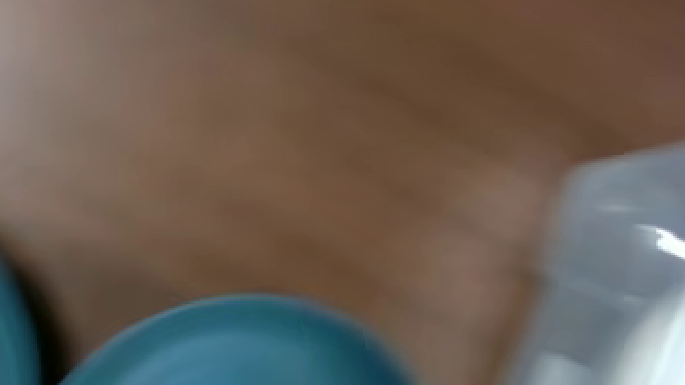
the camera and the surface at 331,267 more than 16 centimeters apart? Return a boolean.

true

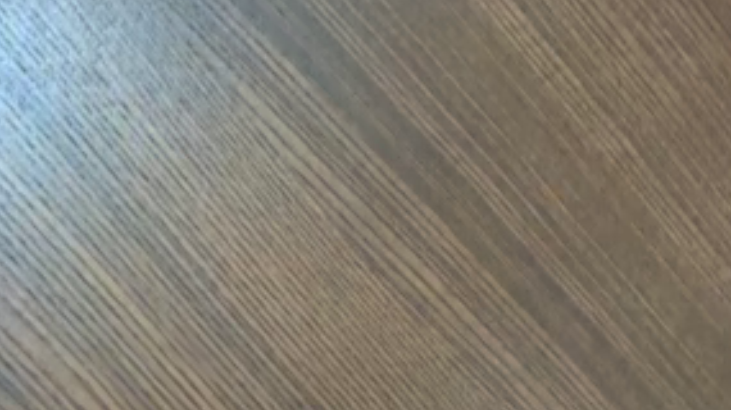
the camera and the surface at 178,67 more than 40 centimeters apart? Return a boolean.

false

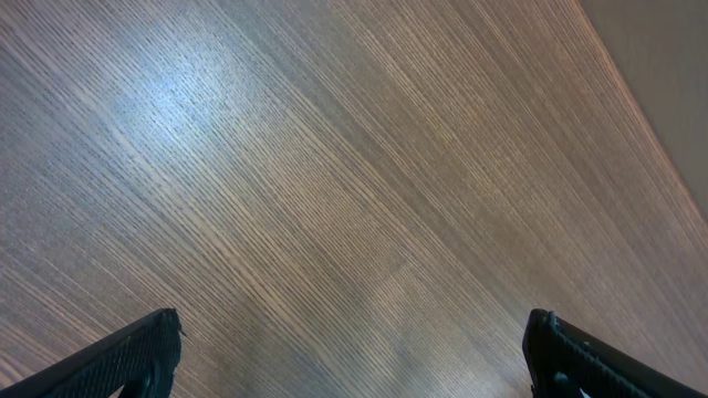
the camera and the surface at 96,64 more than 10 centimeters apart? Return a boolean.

true

